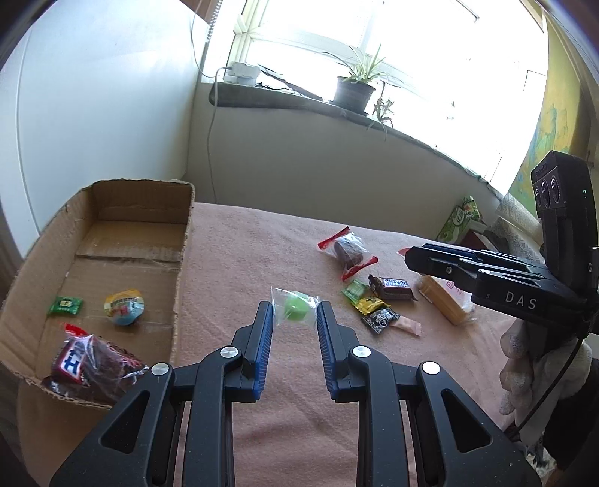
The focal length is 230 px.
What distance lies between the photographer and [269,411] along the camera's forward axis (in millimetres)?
146

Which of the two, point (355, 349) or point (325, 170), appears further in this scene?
point (325, 170)

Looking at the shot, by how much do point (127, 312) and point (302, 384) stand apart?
16.2cm

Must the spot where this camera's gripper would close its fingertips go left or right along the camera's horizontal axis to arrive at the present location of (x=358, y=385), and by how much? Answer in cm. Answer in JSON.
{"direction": "right", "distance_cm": 2.1}

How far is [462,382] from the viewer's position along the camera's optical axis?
0.190m

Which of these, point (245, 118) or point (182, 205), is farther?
point (245, 118)

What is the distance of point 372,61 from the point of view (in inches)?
21.67

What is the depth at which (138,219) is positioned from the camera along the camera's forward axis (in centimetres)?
26.3

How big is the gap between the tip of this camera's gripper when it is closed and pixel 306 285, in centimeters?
13.8

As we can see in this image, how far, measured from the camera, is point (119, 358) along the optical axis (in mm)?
102

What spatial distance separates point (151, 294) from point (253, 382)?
0.589ft

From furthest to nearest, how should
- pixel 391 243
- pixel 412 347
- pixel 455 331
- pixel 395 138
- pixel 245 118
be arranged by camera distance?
pixel 395 138, pixel 245 118, pixel 391 243, pixel 455 331, pixel 412 347

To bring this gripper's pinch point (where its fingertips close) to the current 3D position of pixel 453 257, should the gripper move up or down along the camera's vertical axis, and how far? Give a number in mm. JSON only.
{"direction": "up", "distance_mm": 28}

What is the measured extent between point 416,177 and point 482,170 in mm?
1553

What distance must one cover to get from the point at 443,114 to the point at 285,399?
196.7 centimetres

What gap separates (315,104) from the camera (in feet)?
1.999

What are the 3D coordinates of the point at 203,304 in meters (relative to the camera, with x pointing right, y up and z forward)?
(-0.091, -0.055, 0.210)

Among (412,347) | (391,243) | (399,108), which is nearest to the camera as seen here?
(412,347)

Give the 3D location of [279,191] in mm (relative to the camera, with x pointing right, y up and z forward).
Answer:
(-53, 193, 767)

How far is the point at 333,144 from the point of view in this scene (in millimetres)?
690

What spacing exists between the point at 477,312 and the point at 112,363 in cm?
48.1

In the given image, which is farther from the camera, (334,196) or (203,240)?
(334,196)

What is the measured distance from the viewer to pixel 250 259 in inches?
10.91

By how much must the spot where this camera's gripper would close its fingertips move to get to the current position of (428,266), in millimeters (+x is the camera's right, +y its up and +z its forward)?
(96, 22, 14)

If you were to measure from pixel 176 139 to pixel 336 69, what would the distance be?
1131 millimetres

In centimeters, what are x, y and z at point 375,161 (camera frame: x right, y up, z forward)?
(28.5, 30.9, 73.8)

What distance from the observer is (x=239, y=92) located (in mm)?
559
